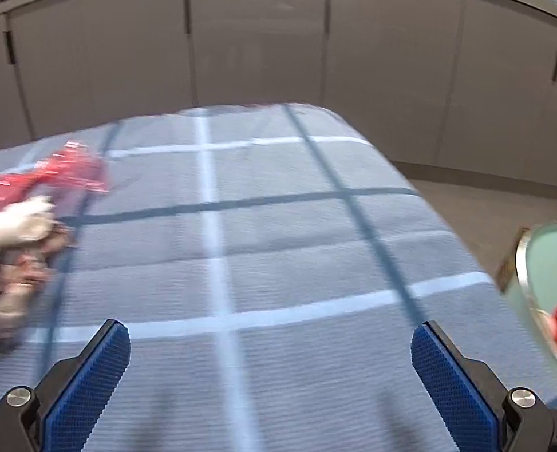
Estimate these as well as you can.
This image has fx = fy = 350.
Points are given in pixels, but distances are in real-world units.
Straight-line distance, the point at column 386, row 264 to the point at column 457, row 182: 118.2 cm.
Taking depth into account, the point at column 245, row 343 and the point at column 162, row 0 are 113.6 cm apart.
The estimated depth of the point at column 294, row 404 from the camera is 14.9 cm.
The range from the camera to the point at column 162, row 0 is 91.9 cm.
Looking through the camera, the point at column 450, row 199 is about 117.6 cm away.
The point at column 386, row 264 is farther from the camera than the point at column 230, row 364 by 5.5 cm.
